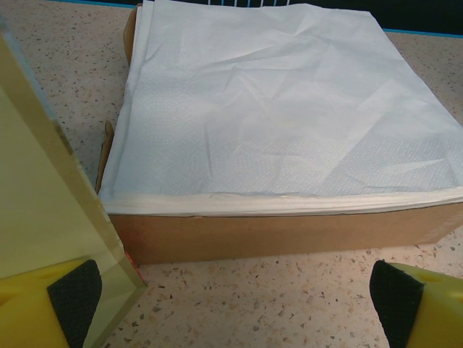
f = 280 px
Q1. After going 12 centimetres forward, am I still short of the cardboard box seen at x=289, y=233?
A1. No.

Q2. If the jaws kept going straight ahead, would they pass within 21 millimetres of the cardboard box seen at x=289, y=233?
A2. No.

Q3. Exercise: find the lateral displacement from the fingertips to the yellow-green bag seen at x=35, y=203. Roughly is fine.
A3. Left 0.05 metres.

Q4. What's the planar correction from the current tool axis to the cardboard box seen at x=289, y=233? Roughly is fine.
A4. Right 0.03 metres, down 0.02 metres.

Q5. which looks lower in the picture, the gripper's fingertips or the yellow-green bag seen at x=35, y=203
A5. The gripper's fingertips.

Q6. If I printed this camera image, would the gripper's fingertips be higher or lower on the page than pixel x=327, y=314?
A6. Higher.

